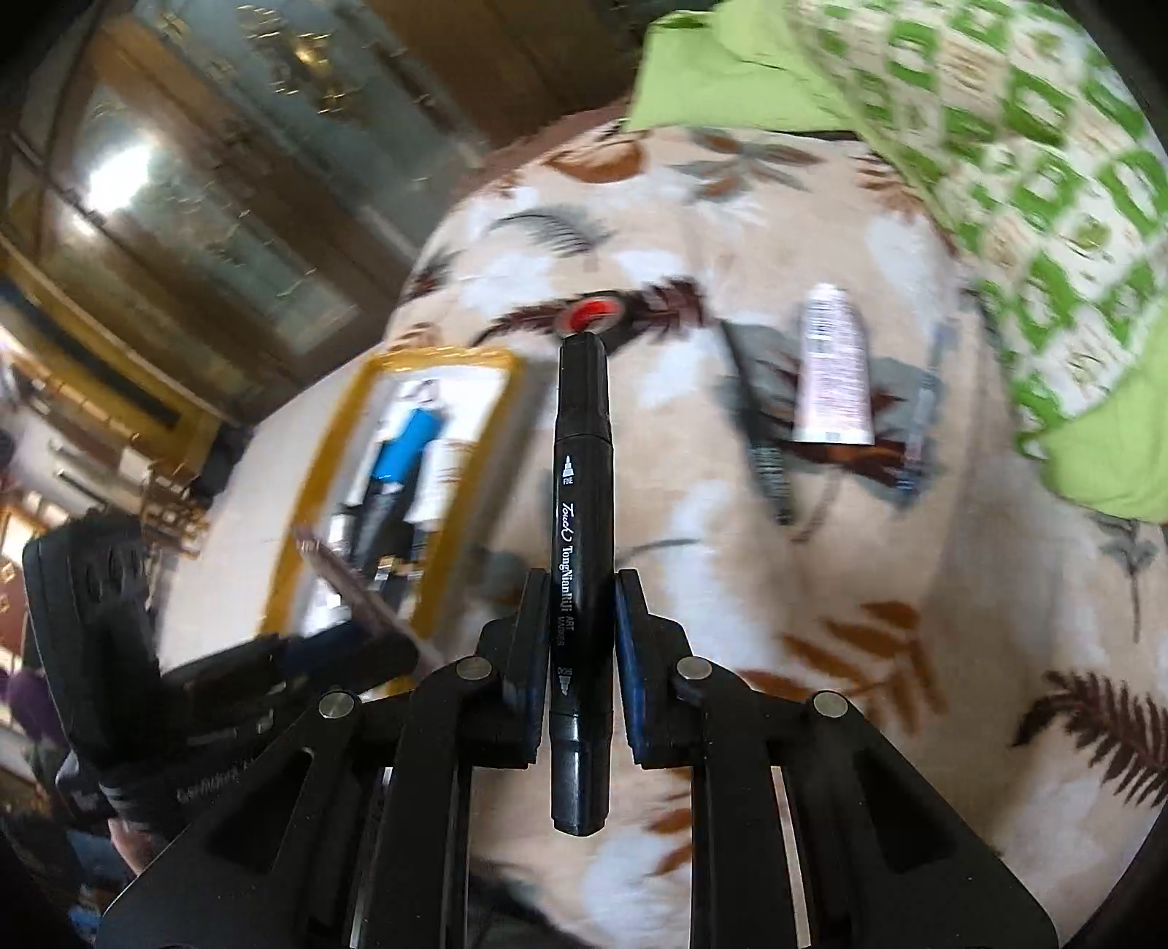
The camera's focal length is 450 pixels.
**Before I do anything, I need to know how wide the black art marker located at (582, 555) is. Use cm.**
1.6

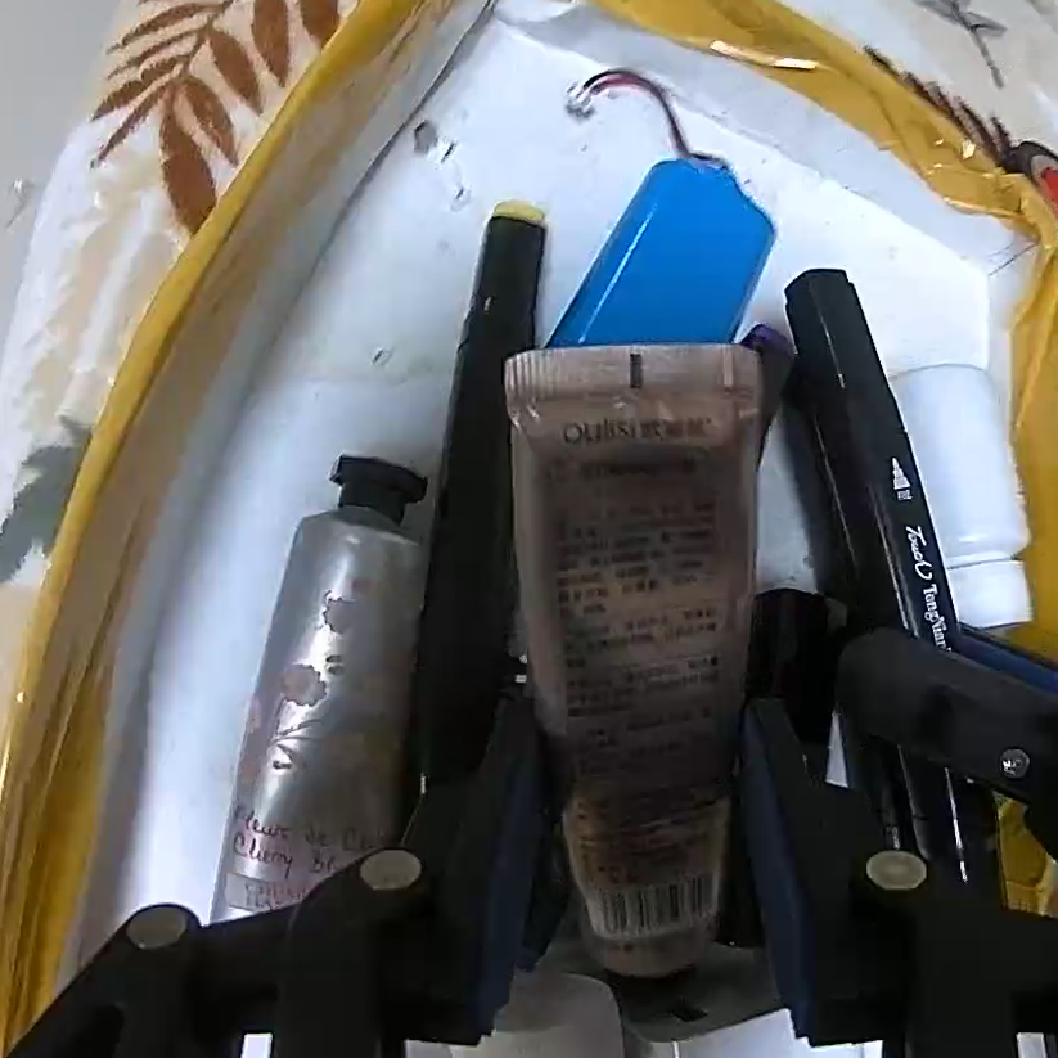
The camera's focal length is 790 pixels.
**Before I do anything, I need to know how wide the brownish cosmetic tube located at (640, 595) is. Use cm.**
3.0

